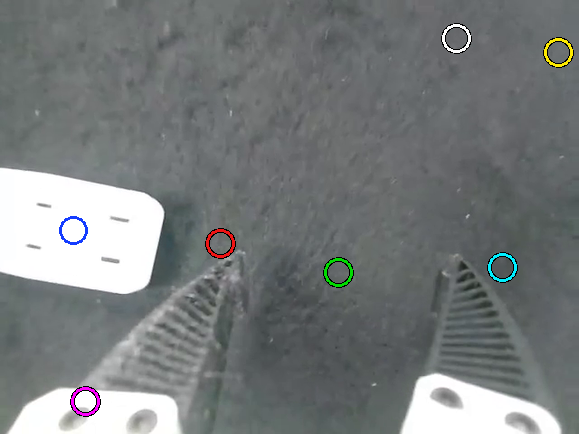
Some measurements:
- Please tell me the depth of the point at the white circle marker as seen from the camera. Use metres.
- I'd estimate 0.165 m.
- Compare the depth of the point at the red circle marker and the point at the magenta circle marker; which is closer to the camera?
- The point at the magenta circle marker is closest.
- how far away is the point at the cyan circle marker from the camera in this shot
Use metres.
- Looks like 0.156 m.
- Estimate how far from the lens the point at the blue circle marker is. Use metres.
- 0.121 m, roughly.
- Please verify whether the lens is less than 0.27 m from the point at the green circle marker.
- yes
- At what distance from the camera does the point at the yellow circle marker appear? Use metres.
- 0.172 m or so.
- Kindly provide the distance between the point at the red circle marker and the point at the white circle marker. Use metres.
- That's roughly 0.123 m.
